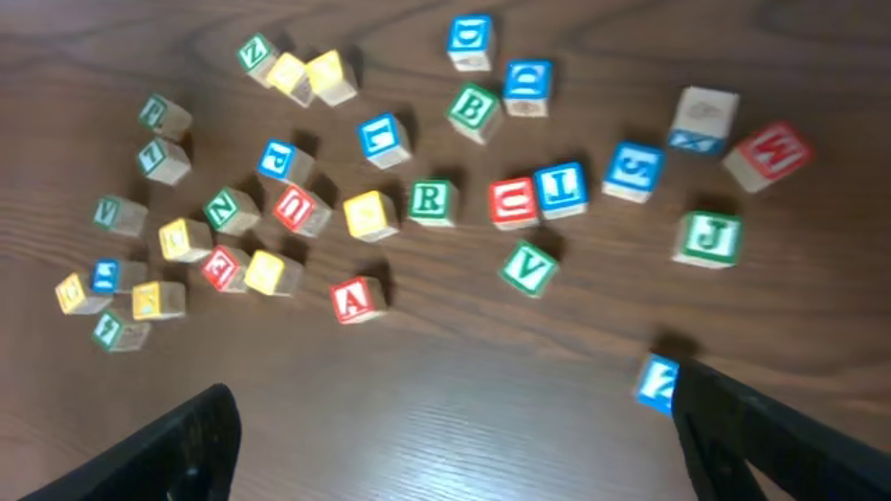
With scissors working down from the picture's top, which of the blue-faced cube seen at [526, 85] or the yellow block seen at [267, 266] do they reach first?
Answer: the blue-faced cube
If the aim is to nudge the yellow block seen at [267, 266] so it ends up further from the blue block seen at [657, 383], should the gripper contact the yellow block seen at [267, 266] on its left or right side from the camera's perspective?
Answer: right
Is it true or false that the blue-faced cube seen at [526, 85] lies on the side of the yellow block seen at [267, 266] opposite the left?
Answer: true
